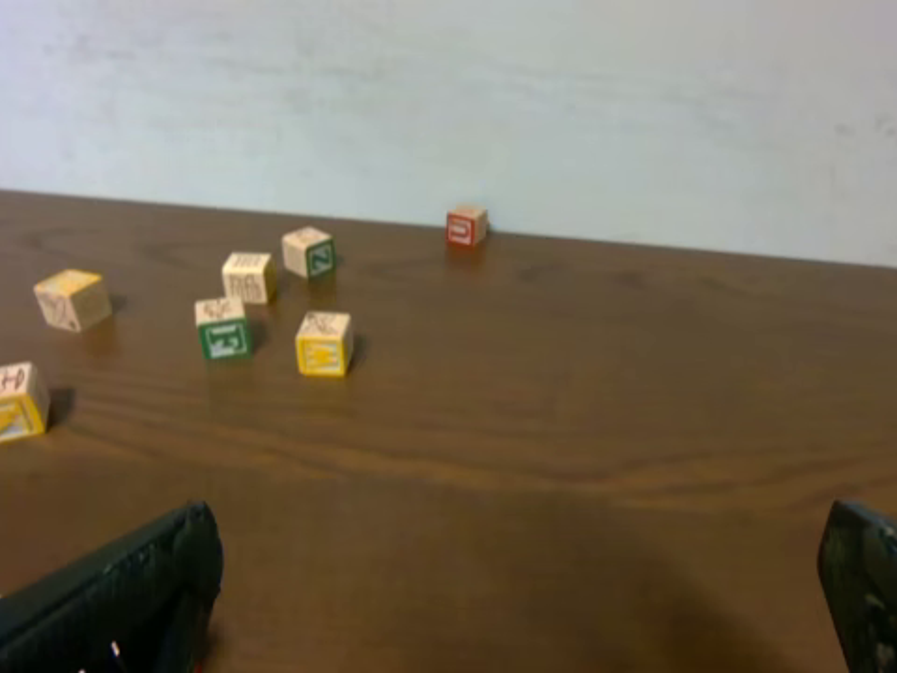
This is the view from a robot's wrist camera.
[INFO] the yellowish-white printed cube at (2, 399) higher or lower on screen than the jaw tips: higher
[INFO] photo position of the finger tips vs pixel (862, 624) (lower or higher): higher
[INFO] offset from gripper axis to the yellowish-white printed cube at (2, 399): left: 268 millimeters and down: 91 millimeters
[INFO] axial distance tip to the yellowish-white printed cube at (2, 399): 199 millimeters
